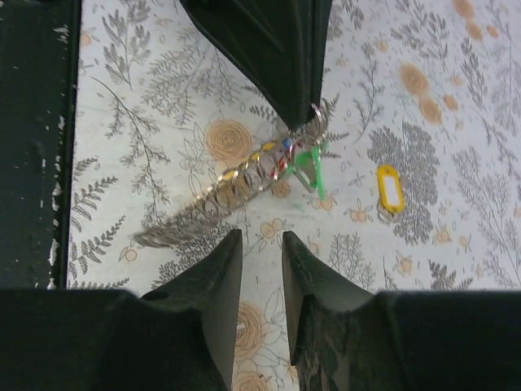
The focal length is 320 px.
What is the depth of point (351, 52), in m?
0.337
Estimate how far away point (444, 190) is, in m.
0.326
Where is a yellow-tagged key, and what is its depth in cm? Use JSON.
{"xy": [391, 195], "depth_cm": 29.6}
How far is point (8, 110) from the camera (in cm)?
21.5
